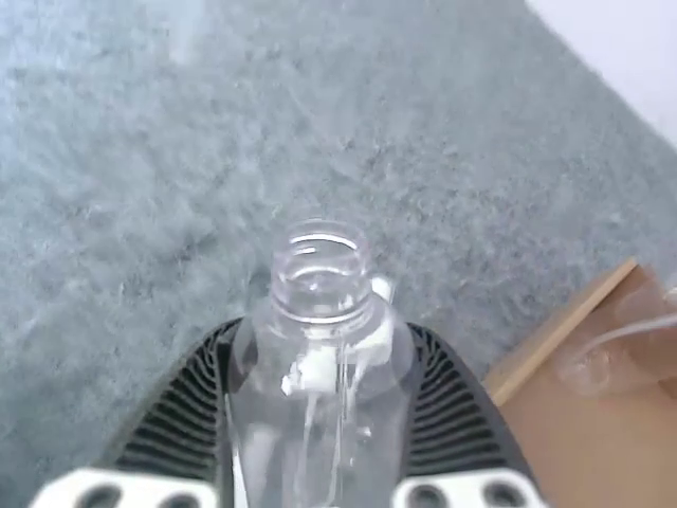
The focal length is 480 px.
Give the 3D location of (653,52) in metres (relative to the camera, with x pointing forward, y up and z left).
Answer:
(0.383, 0.159, -0.254)

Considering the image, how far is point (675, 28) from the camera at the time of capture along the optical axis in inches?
14.49

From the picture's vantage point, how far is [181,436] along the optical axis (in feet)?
0.282

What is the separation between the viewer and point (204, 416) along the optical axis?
9.1 cm

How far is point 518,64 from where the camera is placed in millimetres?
392

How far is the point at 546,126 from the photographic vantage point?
364mm

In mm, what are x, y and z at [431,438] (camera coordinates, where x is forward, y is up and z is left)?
(86, -33, -17)

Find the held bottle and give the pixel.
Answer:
[318,287]

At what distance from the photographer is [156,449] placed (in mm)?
82

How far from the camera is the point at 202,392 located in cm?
9.7

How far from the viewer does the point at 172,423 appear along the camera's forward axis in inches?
3.46
